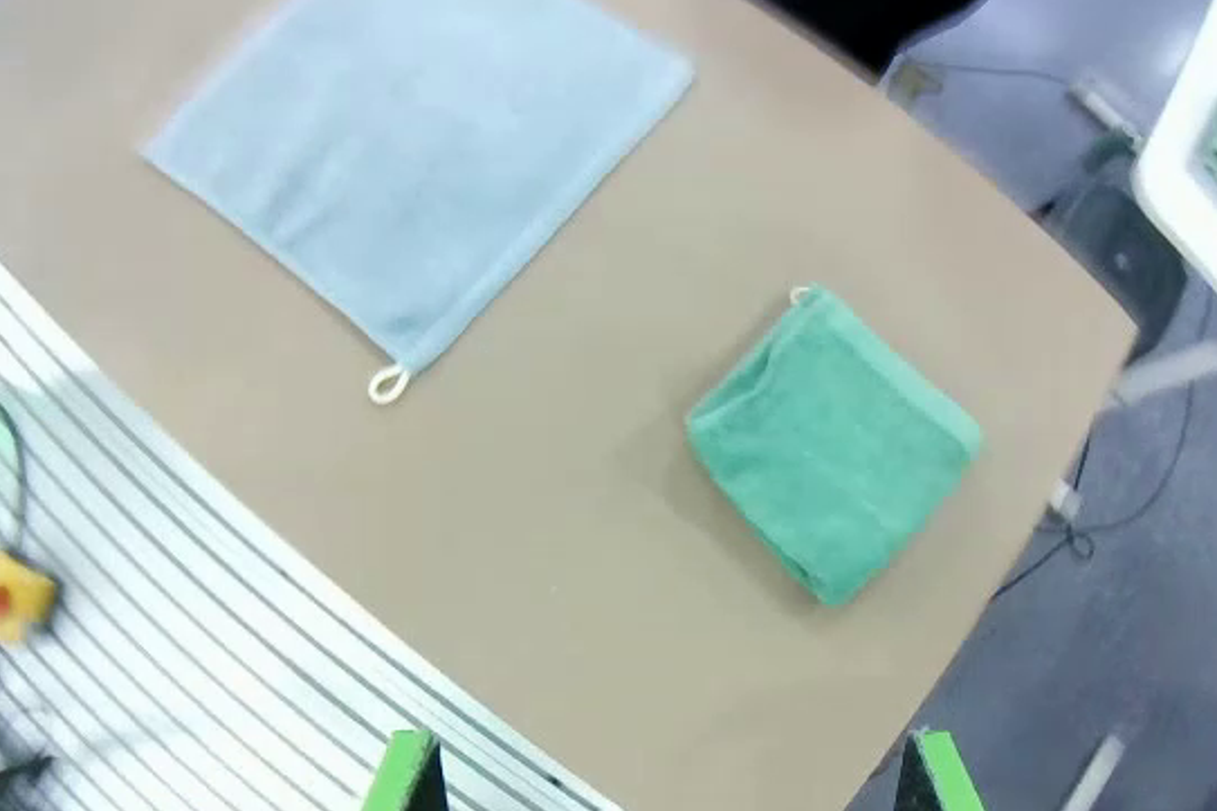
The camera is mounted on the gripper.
### Moving the white loop tag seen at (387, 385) horizontally to reach the mint green towel seen at (825, 439): right or left?
Right.

### is the mint green towel seen at (825, 439) narrow enough for a gripper opening of 300 mm?
Yes.

